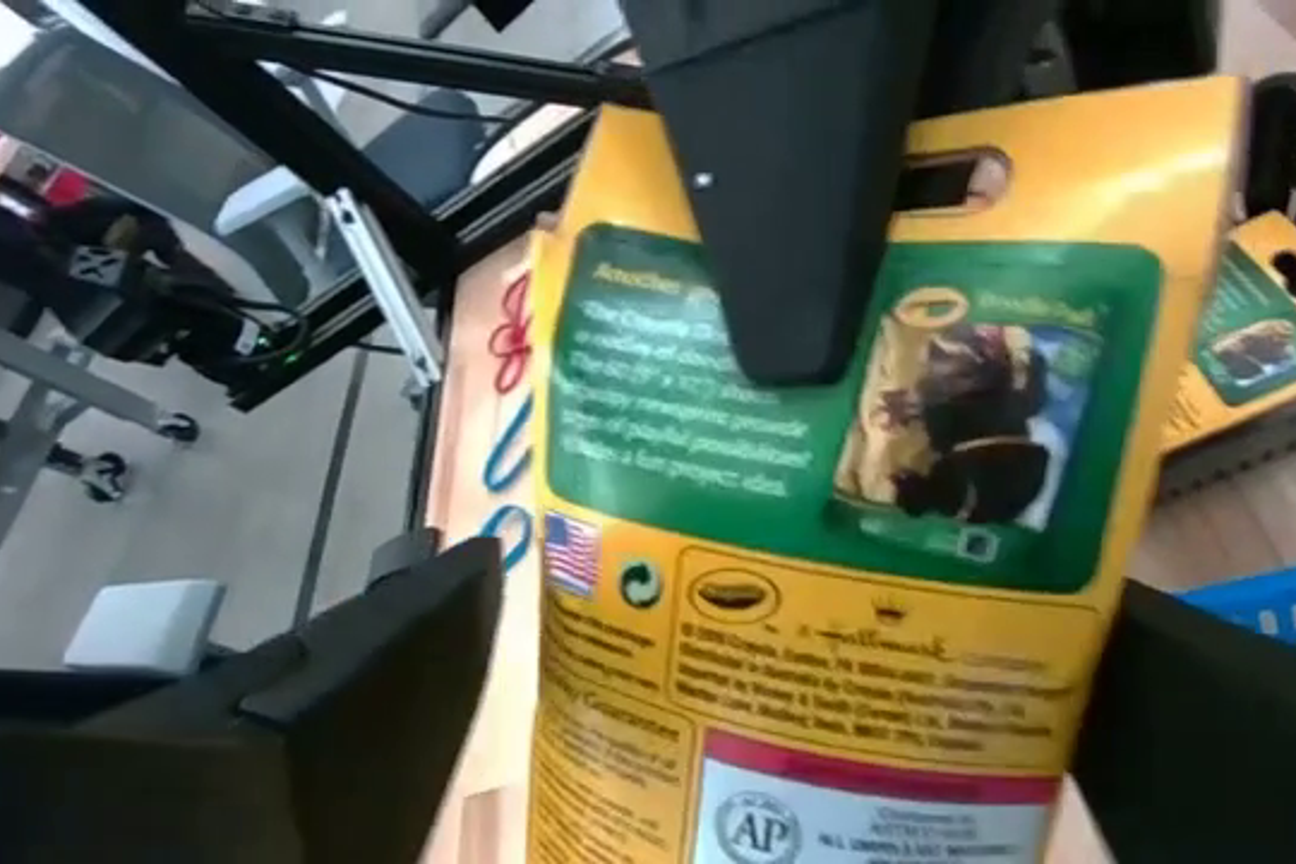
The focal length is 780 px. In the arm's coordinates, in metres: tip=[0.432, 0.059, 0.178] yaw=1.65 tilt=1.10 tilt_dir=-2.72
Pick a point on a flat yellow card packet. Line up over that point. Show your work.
Flat yellow card packet: pixel (846, 481)
Going straight down, the gripper lands at: (755, 567)
Gap right in the image ≈ 0.024 m
Gap up in the image ≈ -0.009 m (measured in the arm's xy plane; from this camera angle, the point appears above the landing spot)
Image right, in the arm's axes = (cos(yaw), sin(yaw)) = (cos(1.65), sin(1.65)) = (-0.079, 0.997)
Image up, in the arm's axes = (-sin(yaw), cos(yaw)) = (-0.997, -0.079)
Move = gap right × image right + gap up × image up = 0.024 × (-0.079, 0.997) + (-0.009) × (-0.997, -0.079) = (0.007, 0.025) m
Goal = tip + move = (0.432, 0.059) + (0.007, 0.025) = (0.439, 0.084) m
Length of the move = √(0.007² + 0.025²) = 0.026 m
Lined up already (within 0.02 m)? 0.026 ≥ 0.02, so no
